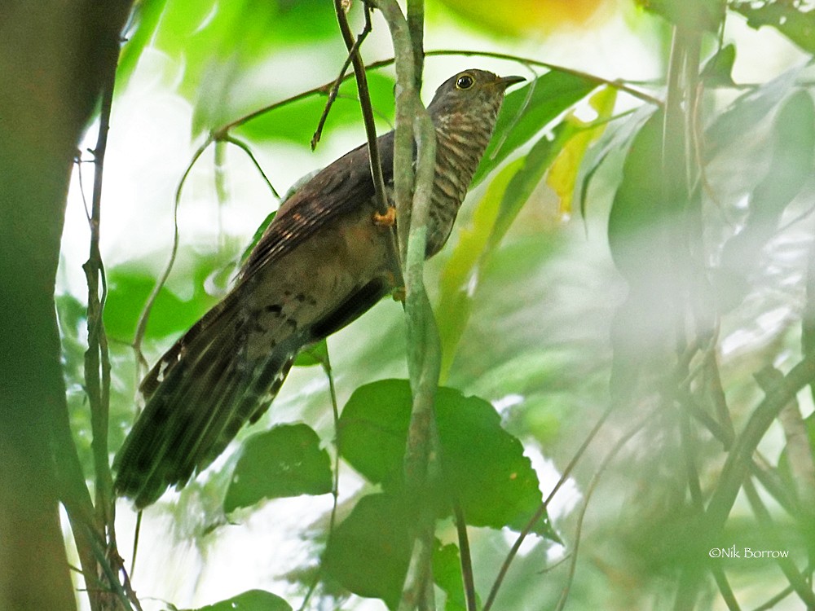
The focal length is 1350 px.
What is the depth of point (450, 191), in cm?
70.9
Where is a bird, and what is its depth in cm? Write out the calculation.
Location: (296, 294)
Endpoints: (116, 493), (498, 76)
Size in pixels = √((498 − 116)² + (493 − 76)²) = 566 px
Real size ≈ 29.5 cm
Depth = focal length × real size / size in pixels = 1350 × 29.5 / 566 = 70.4 cm
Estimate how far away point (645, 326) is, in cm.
53.9
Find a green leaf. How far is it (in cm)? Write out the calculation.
Location: (642, 259)
Endpoints: (625, 398), (652, 115)
Size in pixels = √((652 − 625)² + (398 − 115)²) = 284 px
Real size ≈ 12.3 cm
Depth = focal length × real size / size in pixels = 1350 × 12.3 / 284 = 58.5 cm
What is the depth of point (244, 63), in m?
0.643
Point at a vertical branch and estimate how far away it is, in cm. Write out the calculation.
Location: (95, 320)
Endpoints: (99, 525), (115, 56)
Size in pixels = √((115 − 99)² + (525 − 56)²) = 469 px
Real size ≈ 20.0 cm
Depth = focal length × real size / size in pixels = 1350 × 20.0 / 469 = 57.6 cm
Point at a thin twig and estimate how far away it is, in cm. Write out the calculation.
Location: (438, 51)
Endpoints: (213, 133), (659, 100)
Size in pixels = √((659 − 213)² + (133 − 100)²) = 447 px
Real size ≈ 21.9 cm
Depth = focal length × real size / size in pixels = 1350 × 21.9 / 447 = 66.1 cm
